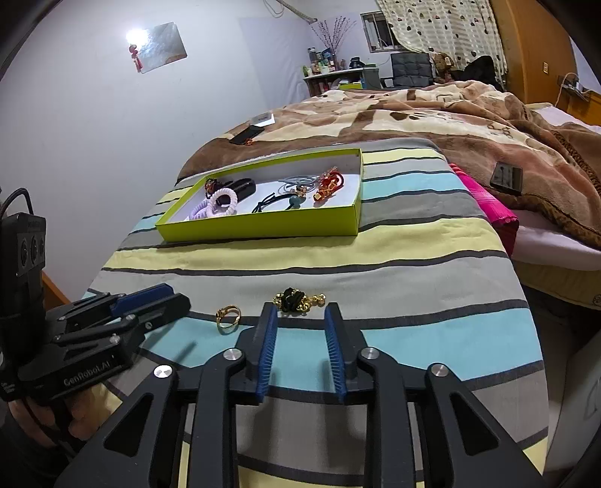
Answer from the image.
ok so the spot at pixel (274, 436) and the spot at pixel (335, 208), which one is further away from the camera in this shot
The spot at pixel (335, 208)
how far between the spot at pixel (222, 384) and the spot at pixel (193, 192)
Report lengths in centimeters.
Approximately 36.9 cm
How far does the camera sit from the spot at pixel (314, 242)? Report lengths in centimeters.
Approximately 21.7 cm
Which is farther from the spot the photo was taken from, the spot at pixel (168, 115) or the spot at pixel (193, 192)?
The spot at pixel (168, 115)
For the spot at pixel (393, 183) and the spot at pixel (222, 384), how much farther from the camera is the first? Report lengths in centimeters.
Approximately 19.7 cm
